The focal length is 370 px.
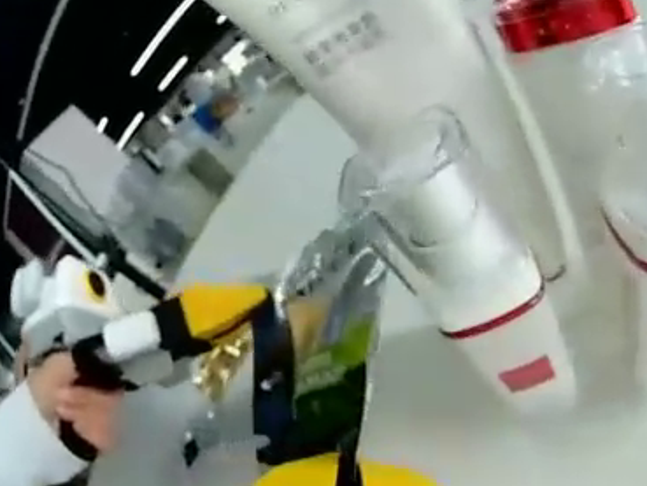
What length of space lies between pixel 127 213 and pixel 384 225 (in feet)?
12.707

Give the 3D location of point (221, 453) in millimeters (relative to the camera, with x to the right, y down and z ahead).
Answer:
(-77, 150, 231)

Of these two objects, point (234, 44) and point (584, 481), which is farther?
point (234, 44)

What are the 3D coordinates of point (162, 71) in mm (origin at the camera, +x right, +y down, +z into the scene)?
(-1979, -2143, 3908)

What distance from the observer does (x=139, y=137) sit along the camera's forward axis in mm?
4021

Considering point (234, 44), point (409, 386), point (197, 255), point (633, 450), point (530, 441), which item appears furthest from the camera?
point (234, 44)

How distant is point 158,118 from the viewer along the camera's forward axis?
398.1 centimetres

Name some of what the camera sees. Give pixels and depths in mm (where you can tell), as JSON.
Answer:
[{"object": "red band", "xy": [567, 18]}, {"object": "tall white tube", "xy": [351, 32], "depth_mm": 84}, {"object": "small packet", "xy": [319, 353]}]

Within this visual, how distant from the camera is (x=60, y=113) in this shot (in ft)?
11.316

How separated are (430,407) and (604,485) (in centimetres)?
8.9

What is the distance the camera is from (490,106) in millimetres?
87

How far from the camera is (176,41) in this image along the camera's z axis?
3.748 meters

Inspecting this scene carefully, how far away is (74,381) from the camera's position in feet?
0.612

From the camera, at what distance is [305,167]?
1.715ft

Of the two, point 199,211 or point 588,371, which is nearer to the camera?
point 588,371

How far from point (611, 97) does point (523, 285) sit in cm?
5.1

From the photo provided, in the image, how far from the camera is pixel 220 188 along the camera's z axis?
3.420 metres

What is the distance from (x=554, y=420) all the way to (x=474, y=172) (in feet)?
0.363
